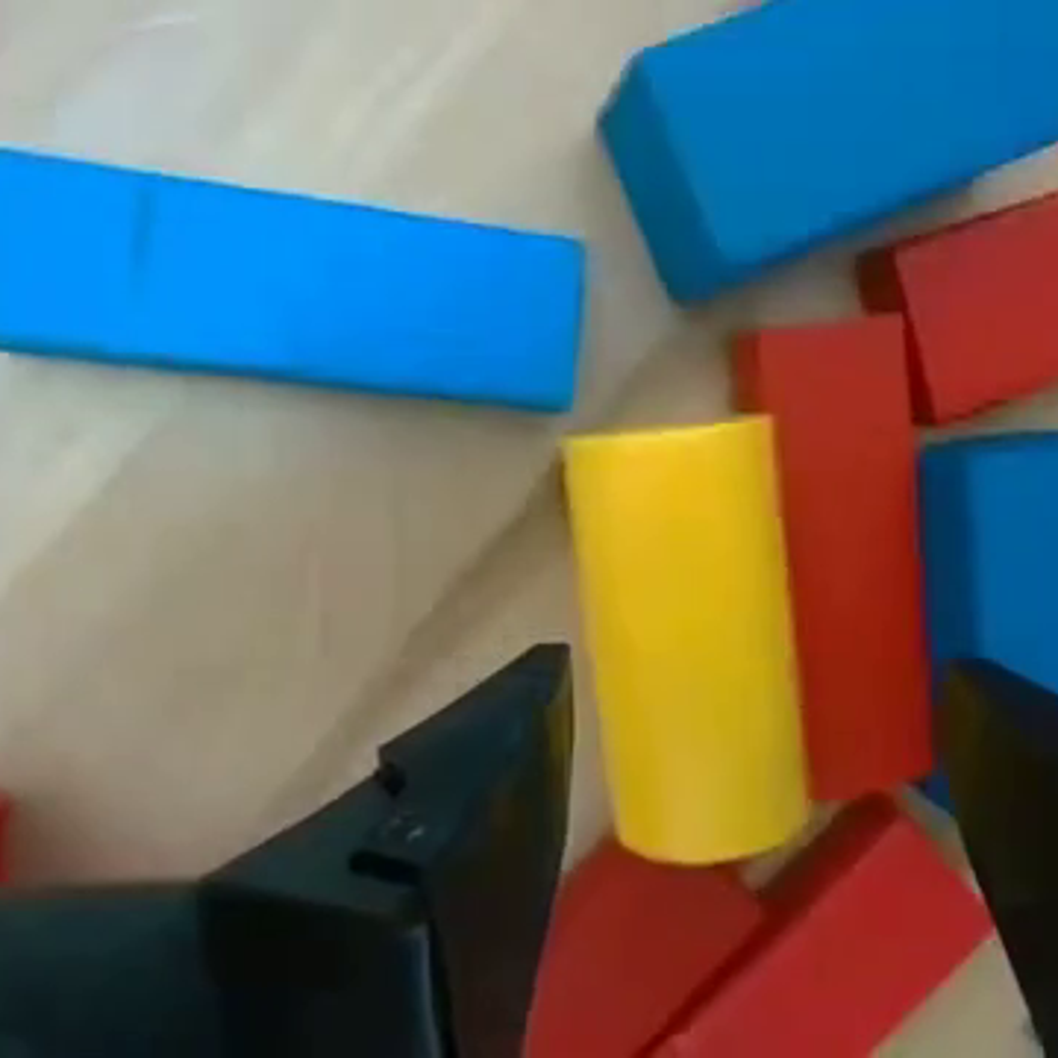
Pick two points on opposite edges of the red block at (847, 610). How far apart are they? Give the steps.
Actual size ≈ 7.2 cm
Edge pixels: (816, 325), (868, 792)
Size in pixels = √((868 − 816)² + (792 − 325)²) = 470 px
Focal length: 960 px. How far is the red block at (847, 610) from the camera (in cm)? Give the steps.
Depth = focal length × actual size ÷ size in pixels = 960 × 7.2 ÷ 470 = 14.7 cm
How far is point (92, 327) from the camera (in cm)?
11.7
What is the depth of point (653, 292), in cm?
14.9
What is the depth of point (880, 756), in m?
0.15
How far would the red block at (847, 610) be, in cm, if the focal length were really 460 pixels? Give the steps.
Depth = focal length × actual size ÷ size in pixels = 460 × 7.2 ÷ 470 = 7.0 cm
